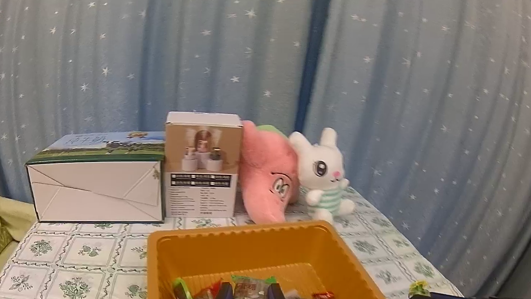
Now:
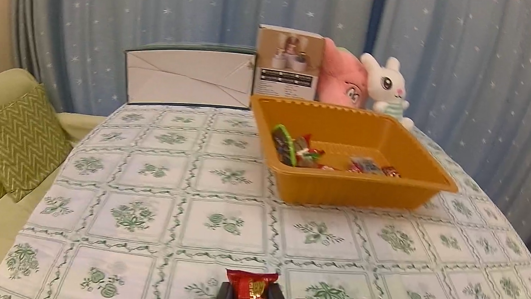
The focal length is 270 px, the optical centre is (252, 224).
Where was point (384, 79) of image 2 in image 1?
[317, 164]
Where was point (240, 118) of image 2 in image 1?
hidden
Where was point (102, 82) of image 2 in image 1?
hidden
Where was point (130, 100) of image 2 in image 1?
[40, 218]
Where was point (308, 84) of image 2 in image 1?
[227, 184]
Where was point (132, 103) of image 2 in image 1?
[42, 221]
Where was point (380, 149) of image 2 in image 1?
[312, 263]
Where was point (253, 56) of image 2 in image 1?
[157, 163]
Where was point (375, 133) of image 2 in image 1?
[305, 246]
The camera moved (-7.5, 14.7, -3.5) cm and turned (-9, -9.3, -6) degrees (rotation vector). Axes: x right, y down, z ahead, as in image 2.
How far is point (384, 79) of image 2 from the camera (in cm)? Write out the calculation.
Same point in image 1: (317, 164)
Lens distortion: too large to triangulate
Estimated depth ≈ 47.3 cm
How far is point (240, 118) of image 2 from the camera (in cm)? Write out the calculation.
Same point in image 1: hidden, so can't triangulate
Estimated depth ≈ 48.7 cm
